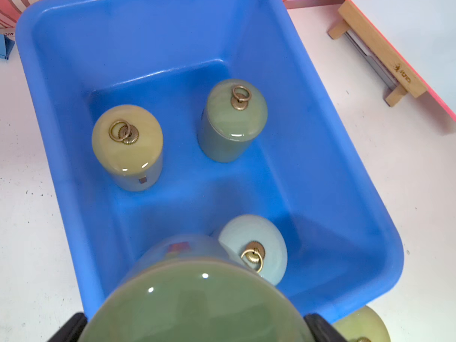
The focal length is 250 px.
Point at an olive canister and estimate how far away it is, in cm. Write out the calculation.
Location: (236, 107)
Edges: (203, 111), (261, 131)
Size in the image = sqrt((261 - 203)**2 + (131 - 111)**2) = 61 px
True size ~ 7.5 cm
Depth = focal length * true size / size in the image = 250 * 7.5 / 61 = 30.7 cm
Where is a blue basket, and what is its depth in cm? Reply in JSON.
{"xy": [143, 43], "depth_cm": 35.2}
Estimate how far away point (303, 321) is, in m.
0.08
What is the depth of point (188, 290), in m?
0.07
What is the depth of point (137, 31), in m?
0.33
